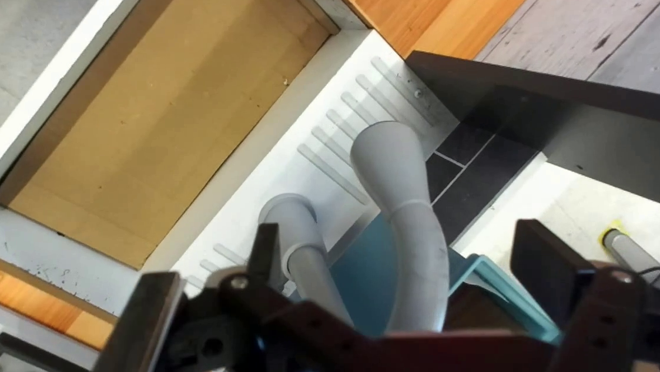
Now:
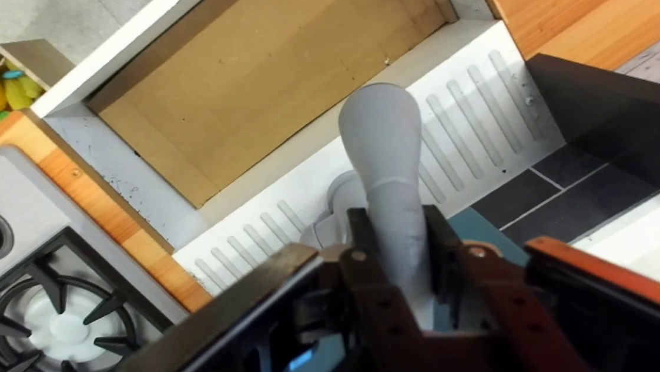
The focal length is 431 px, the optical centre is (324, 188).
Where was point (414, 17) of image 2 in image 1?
[300, 36]
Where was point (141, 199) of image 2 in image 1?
[75, 281]
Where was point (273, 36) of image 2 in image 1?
[168, 86]
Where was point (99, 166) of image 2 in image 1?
[21, 260]
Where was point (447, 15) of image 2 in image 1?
[329, 28]
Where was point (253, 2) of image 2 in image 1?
[138, 59]
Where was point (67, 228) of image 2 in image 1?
[2, 334]
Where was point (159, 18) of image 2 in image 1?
[43, 101]
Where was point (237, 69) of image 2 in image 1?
[141, 126]
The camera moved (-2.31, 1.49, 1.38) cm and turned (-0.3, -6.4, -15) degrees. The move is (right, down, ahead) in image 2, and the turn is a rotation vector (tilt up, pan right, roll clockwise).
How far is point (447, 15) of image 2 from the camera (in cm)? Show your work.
In image 1: (329, 28)
Lens distortion: small
Without the rotation = (329, 28) rotated by (0.3, 6.4, 15) degrees = (419, 37)
Disparity in x = 419 - 447 = -28 px
Pixels from centre = 419 - 324 = 95 px
Depth = (focal length · move right - pixels from centre · move ahead) / disparity = (431 · (-2.31) - 95 · 1.38) / (-28) = (-995.61 - 131.1) / (-28) = -1126.71 / (-28) = 40.2 cm
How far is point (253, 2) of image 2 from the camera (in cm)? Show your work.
In image 1: (138, 59)
Lens distortion: small
Without the rotation = (138, 59) rotated by (0.3, 6.4, 15) degrees = (230, 25)
Disparity in x = 230 - 253 = -23 px
Pixels from centre = 230 - 324 = -94 px
Depth = (focal length · move right - pixels from centre · move ahead) / disparity = (431 · (-2.31) - (-94) · 1.38) / (-23) = (-995.61 - (-129.72)) / (-23) = -865.89 / (-23) = 37.6 cm
